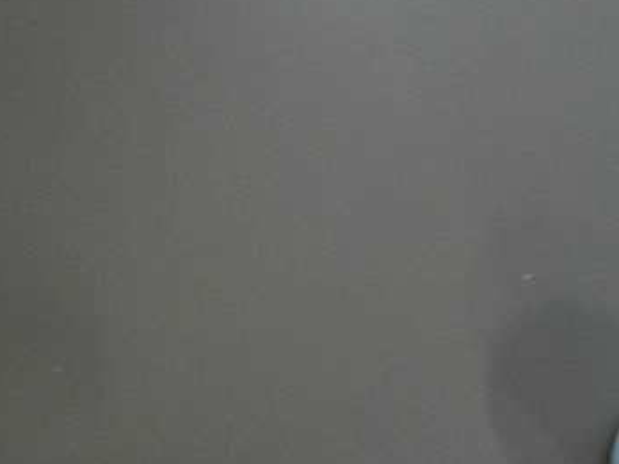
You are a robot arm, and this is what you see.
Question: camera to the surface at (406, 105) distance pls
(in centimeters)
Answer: 33.6 centimeters.

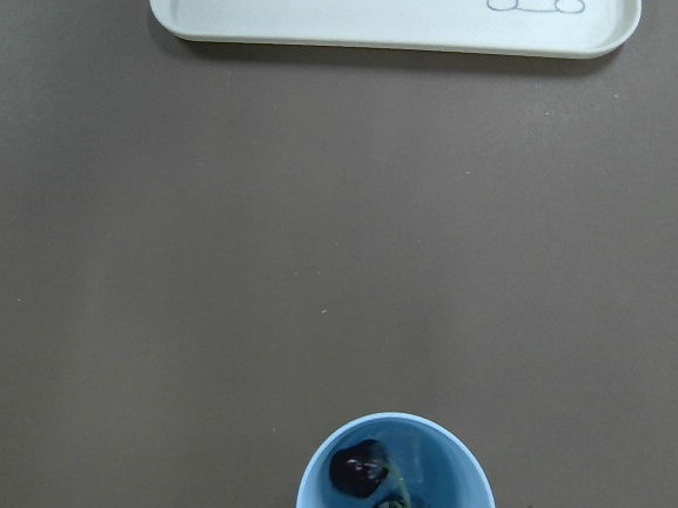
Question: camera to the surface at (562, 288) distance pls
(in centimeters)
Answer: 30.1 centimeters.

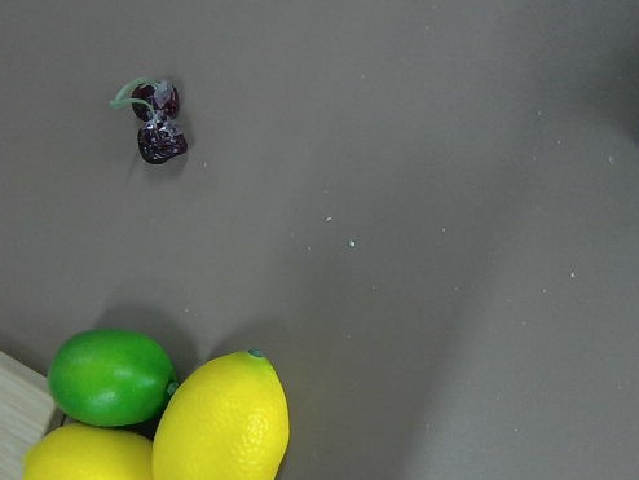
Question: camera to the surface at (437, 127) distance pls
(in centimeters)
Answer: 32.6 centimeters.

